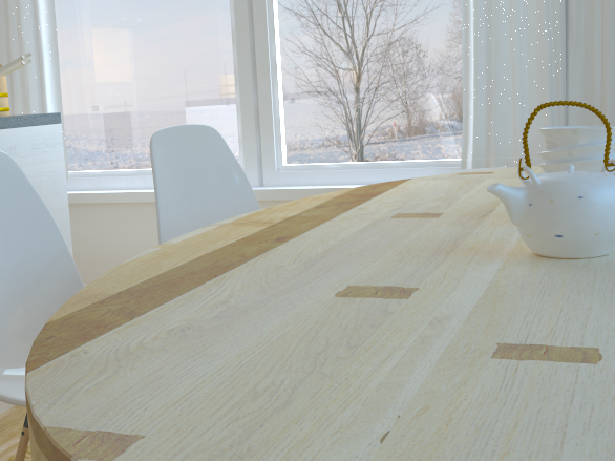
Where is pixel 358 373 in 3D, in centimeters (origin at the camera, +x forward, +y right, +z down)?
(83, 4, 13)

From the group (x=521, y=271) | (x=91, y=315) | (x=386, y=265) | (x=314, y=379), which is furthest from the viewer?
(x=386, y=265)

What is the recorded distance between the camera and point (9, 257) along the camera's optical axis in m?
1.83

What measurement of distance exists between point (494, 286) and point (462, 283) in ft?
0.14

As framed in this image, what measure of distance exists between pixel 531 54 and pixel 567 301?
2726 millimetres

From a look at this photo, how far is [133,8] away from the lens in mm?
4330

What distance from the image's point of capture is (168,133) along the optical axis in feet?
8.06

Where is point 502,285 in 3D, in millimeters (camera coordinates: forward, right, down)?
(1150, 233, 65)

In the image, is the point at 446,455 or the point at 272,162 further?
the point at 272,162

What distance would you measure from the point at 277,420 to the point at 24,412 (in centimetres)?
244

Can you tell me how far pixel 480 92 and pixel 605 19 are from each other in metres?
0.52

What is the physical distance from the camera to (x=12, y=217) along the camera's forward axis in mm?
1854

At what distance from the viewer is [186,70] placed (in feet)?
14.1

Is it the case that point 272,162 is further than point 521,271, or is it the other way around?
point 272,162

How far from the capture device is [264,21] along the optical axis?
4099mm

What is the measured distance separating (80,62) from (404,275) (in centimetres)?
358

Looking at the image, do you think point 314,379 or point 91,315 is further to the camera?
point 91,315

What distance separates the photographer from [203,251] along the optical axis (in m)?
1.50

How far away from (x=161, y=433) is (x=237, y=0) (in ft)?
11.9

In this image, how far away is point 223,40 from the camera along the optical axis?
4.21 meters

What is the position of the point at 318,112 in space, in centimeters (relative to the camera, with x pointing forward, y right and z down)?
(413, 5, -52)

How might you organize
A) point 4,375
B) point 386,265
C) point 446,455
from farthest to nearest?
point 4,375 → point 386,265 → point 446,455

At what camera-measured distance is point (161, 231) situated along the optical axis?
7.68 ft
